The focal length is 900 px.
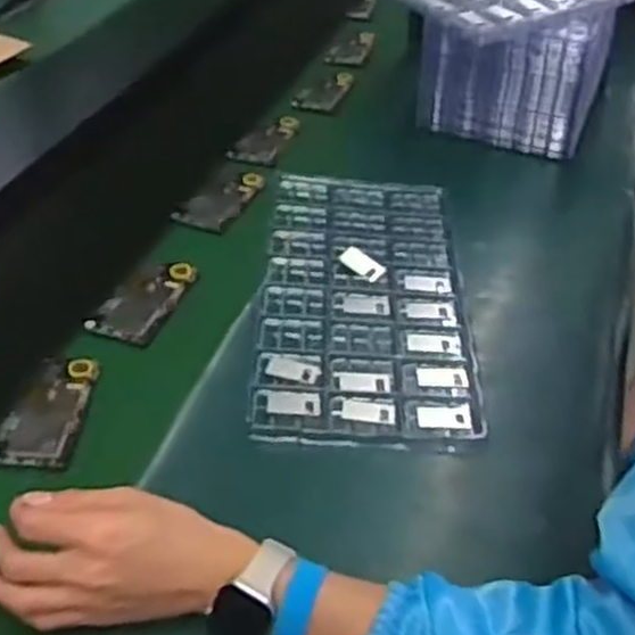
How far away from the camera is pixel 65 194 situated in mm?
997

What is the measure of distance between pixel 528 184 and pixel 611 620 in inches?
29.64

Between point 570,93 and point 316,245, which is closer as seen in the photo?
point 316,245

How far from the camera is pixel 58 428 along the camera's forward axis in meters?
0.727

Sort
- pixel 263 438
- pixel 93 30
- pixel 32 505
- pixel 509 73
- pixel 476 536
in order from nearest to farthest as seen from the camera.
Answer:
pixel 32 505 → pixel 476 536 → pixel 263 438 → pixel 509 73 → pixel 93 30

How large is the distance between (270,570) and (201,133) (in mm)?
680

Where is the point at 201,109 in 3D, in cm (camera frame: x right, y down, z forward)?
(-14.6, -26.3, 113.1)

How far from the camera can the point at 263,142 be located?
1.105m

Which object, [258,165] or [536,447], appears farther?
[258,165]

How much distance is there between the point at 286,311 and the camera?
0.852 meters

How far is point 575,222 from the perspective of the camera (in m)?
1.140

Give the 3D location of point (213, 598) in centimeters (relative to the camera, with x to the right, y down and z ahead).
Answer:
(-6.5, 17.6, 56.8)

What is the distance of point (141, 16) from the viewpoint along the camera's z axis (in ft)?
5.072

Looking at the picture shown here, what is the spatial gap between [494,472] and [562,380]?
11.0 centimetres

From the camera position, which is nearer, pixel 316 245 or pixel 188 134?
pixel 316 245

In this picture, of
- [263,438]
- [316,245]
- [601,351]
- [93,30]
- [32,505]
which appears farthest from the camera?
[93,30]

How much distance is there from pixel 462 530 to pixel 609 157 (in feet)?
2.125

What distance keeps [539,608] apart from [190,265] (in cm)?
49.3

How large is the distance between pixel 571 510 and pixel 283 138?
0.660 meters

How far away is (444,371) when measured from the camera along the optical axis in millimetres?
787

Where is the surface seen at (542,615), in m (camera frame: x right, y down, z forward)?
(0.132, 0.174, 0.528)

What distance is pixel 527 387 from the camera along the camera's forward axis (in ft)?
2.488

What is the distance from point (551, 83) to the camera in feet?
3.412
